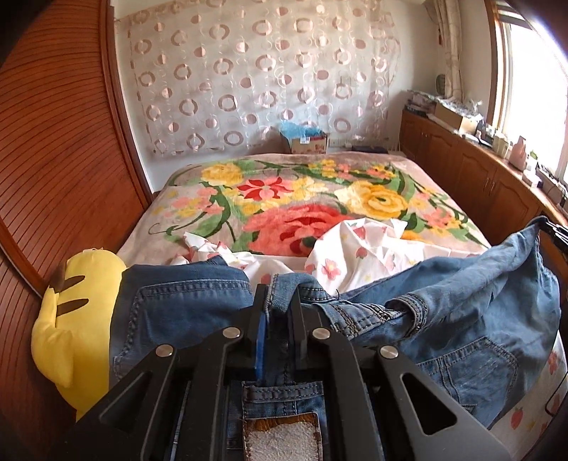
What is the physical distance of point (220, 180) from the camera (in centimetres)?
96.3

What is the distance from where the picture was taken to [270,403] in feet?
0.376

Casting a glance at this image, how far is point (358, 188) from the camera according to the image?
91.4 cm

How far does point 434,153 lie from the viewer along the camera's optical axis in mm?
1361

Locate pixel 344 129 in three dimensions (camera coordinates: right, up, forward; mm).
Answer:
(561, 954, 1683)

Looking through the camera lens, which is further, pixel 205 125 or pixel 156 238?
pixel 205 125

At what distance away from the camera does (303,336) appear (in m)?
0.075

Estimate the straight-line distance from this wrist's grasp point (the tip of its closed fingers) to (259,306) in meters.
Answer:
0.039

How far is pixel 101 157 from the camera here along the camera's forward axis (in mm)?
586

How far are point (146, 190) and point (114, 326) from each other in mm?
1004

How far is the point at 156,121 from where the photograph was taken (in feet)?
4.784

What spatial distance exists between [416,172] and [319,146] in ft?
2.525

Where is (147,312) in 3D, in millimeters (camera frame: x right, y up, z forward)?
(-115, -64, 158)

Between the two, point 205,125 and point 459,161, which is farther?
point 205,125

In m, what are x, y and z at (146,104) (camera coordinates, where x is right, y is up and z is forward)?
(-1.116, 1.134, 1.335)

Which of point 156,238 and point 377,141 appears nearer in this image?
point 156,238

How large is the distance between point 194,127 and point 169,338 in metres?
1.840

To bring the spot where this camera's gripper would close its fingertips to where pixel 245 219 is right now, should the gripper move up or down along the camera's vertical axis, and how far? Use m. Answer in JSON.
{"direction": "up", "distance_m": 0.102}

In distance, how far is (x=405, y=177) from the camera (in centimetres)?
102.0

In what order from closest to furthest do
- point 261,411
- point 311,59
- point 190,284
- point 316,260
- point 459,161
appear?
point 261,411, point 190,284, point 316,260, point 459,161, point 311,59

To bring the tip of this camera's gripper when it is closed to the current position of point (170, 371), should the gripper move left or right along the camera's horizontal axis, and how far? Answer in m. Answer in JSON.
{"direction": "left", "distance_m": 0.034}

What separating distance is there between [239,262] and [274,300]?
1.499ft

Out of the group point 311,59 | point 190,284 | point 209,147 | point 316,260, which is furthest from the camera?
point 209,147

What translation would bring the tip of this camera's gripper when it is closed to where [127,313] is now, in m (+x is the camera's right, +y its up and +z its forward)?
(-0.140, -0.034, 0.028)

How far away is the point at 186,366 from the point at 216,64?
1873 millimetres

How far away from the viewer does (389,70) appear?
51.47 inches

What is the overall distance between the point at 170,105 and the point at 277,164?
1178 millimetres
